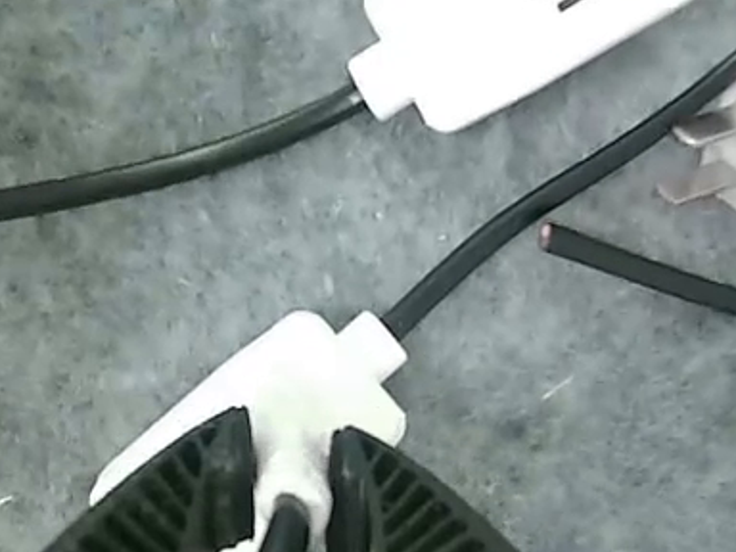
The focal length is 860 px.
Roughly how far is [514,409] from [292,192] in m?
0.055

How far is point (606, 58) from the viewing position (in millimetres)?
151

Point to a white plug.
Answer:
[296, 382]

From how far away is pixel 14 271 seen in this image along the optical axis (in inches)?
5.65

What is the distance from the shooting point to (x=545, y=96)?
5.91 inches

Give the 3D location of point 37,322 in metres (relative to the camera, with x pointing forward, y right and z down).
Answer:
(0.145, -0.056, 0.008)

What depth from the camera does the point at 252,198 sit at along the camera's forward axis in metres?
0.147

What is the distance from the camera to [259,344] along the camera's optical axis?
0.147m

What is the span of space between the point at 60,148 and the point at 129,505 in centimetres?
6.6

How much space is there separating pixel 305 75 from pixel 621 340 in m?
0.072

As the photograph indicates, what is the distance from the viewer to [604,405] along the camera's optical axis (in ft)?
0.510

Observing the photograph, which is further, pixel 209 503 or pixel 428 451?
pixel 428 451

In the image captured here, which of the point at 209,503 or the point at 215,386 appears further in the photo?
the point at 215,386

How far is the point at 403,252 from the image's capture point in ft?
0.491

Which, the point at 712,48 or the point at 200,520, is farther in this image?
the point at 712,48

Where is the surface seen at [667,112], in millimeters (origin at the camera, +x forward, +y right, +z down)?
(151, 51, -28)

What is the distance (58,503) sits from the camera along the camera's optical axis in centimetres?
14.7

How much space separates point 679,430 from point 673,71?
0.208 feet
